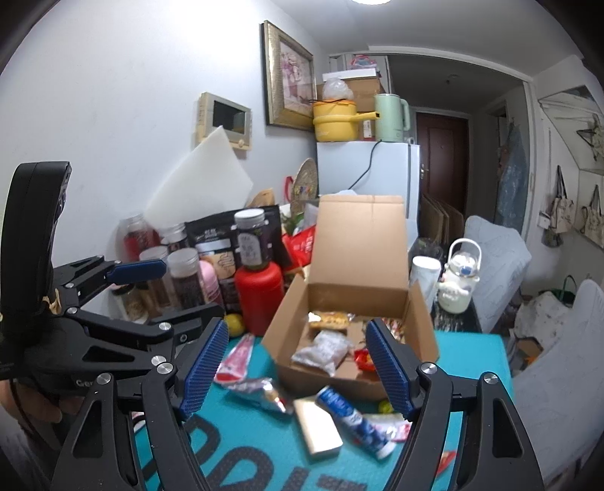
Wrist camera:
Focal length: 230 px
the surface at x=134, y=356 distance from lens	7.9 centimetres.
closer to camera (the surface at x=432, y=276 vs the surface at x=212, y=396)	The surface at x=212, y=396.
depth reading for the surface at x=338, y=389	32.0 centimetres.
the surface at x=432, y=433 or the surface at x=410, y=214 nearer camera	The surface at x=432, y=433.
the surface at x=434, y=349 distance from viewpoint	28.5 centimetres.
